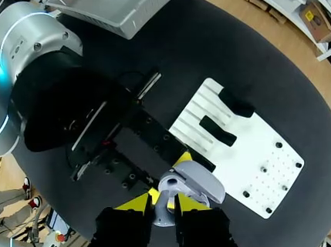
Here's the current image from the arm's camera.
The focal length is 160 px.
- Estimate the distance between the camera and the case seen at x=195, y=180. Tell me briefly.
- Looks like 11.3 cm.
- how far is it the spot at x=192, y=45 to the case seen at x=195, y=180
Tell me briefly.
- 28.8 cm or so.
- Q: distance between the spot at x=226, y=47 and the spot at x=233, y=218? Tell me briefly.
- Estimated: 36.4 cm.
- What's the depth to the spot at x=202, y=162? Tell me briefly.
- Somewhere near 26.1 cm.
- the depth at the spot at x=167, y=104? Tell me briefly.
- 30.7 cm from the camera.
- Tell me the distance from the viewpoint to the spot at x=192, y=45. Tell me briefly.
- About 31.1 cm.
- Quick one: depth of the spot at x=226, y=47? Tell me briefly.
- 30.5 cm, roughly.
- Please give distance of the spot at x=202, y=162 from the spot at x=167, y=104. Tell me briefly.
- 12.5 cm
